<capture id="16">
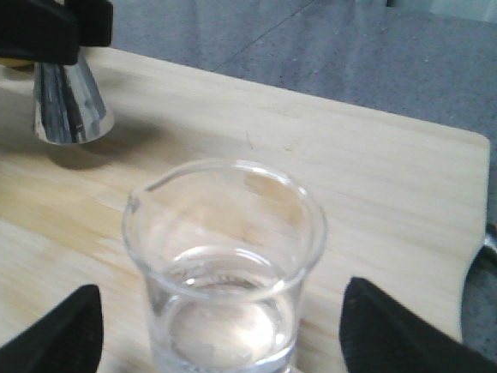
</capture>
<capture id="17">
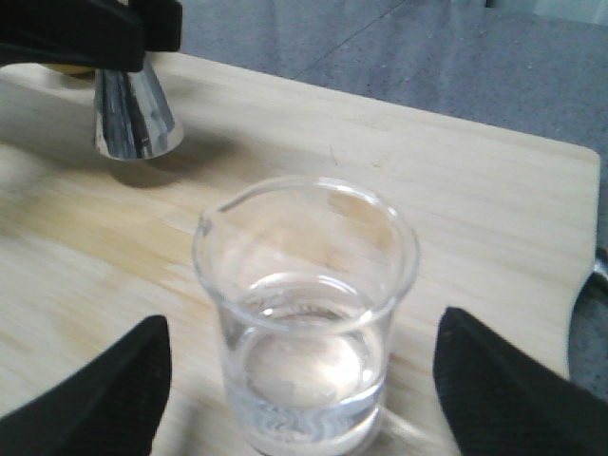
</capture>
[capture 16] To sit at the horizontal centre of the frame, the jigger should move right.
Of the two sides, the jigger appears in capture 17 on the left.
